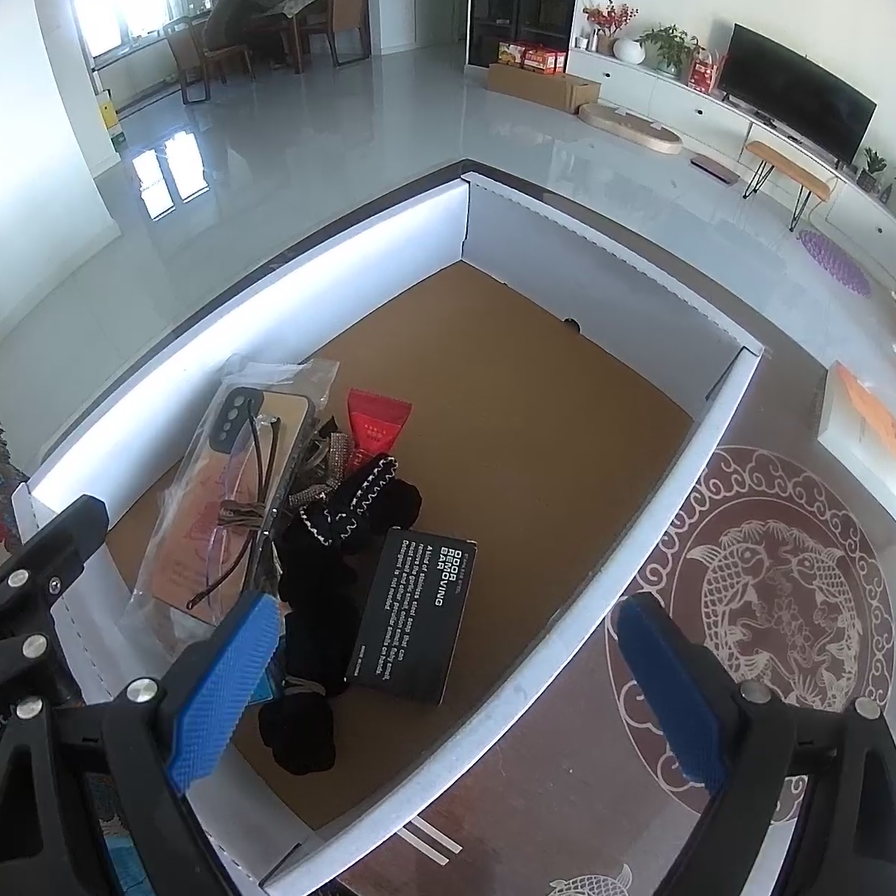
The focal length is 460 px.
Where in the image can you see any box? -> (x=671, y=474)
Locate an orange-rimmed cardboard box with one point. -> Orange-rimmed cardboard box not visible.
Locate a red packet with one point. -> (x=379, y=418)
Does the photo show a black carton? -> Yes.
